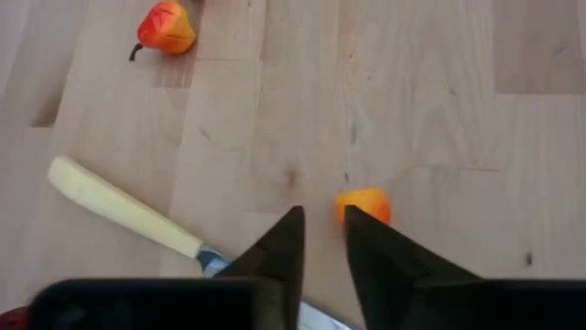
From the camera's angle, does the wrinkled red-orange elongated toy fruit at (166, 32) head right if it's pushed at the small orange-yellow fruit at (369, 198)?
yes

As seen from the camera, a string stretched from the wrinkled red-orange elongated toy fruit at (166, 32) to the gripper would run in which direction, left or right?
right

